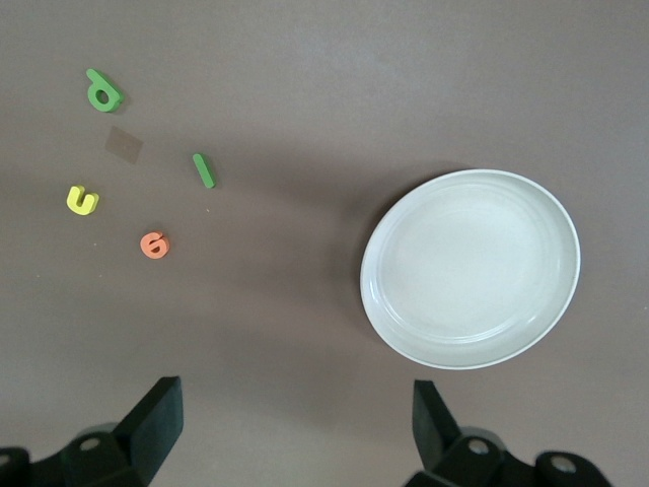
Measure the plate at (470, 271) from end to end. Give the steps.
Real size ≈ 19.7 cm
Edge pixels: (361, 269), (579, 269)
Size in the image = 579 − 361 = 218 px
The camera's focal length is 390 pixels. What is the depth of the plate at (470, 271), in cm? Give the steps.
Depth = focal length × real size ÷ size in the image = 390 × 19.7 ÷ 218 = 35.2 cm
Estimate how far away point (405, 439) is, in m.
0.446
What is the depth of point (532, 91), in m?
0.327
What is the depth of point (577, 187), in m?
0.351
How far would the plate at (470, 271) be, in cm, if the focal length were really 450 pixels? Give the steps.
Depth = focal length × real size ÷ size in the image = 450 × 19.7 ÷ 218 = 40.7 cm
